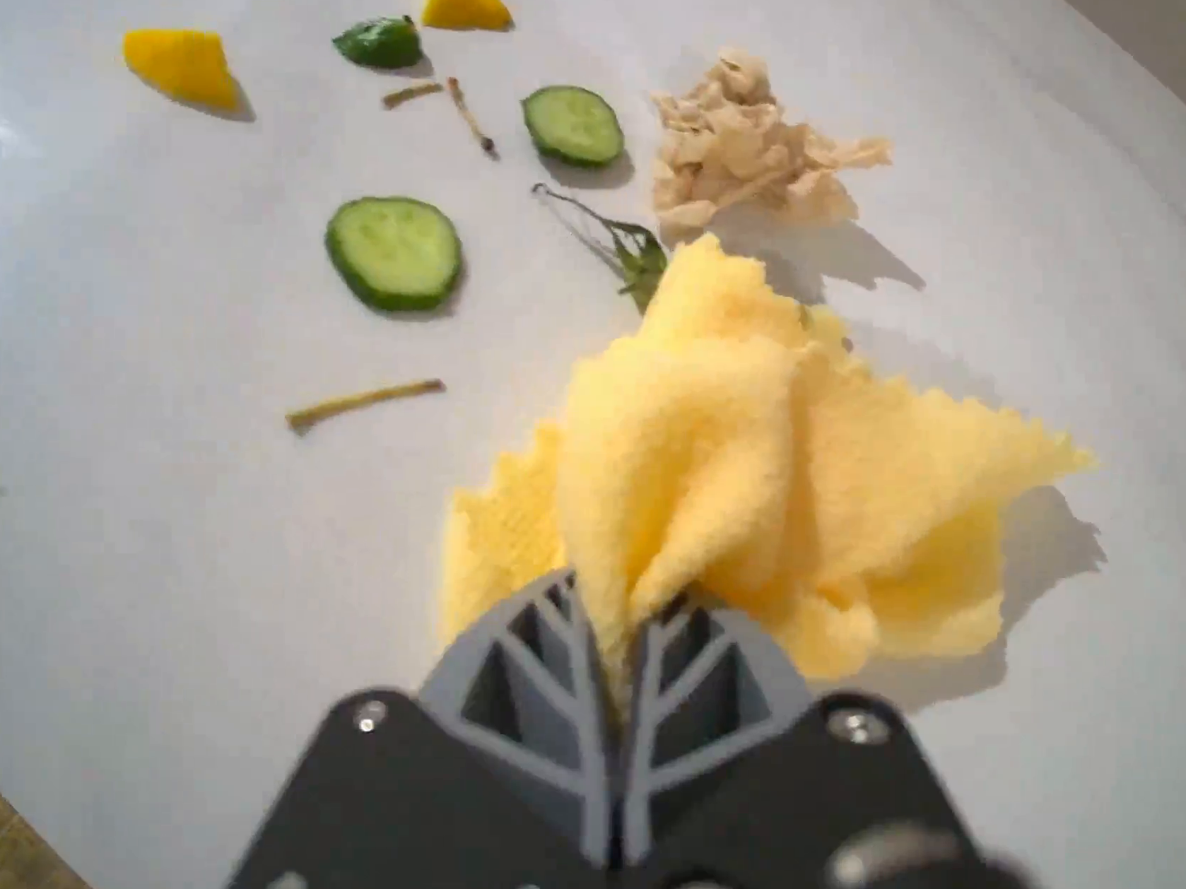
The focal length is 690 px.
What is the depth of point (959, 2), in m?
0.43
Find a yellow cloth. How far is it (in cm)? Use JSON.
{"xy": [726, 456], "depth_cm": 10.0}
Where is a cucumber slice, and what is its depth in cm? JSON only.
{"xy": [393, 246], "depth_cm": 14.5}
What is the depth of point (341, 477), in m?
0.12
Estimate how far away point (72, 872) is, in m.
0.07
